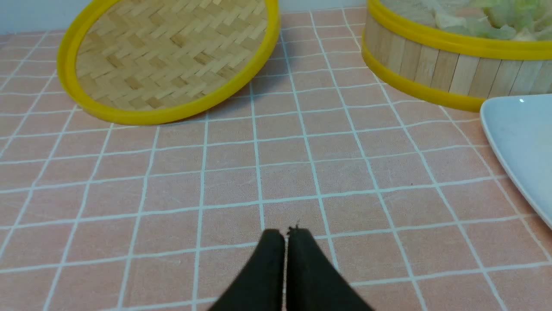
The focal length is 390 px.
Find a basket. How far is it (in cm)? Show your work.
Pixel: (453, 69)
Edge pixels: (445, 106), (462, 35)
Apparent span = √((462 - 445)² + (106 - 35)²) = 73 px
Physical span ≈ 7.1 cm
Depth = focal length × physical span / apparent span = 390 × 7.1 / 73 = 37.9 cm
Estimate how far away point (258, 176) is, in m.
0.331
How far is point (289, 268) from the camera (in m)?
0.097
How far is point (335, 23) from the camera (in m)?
0.552
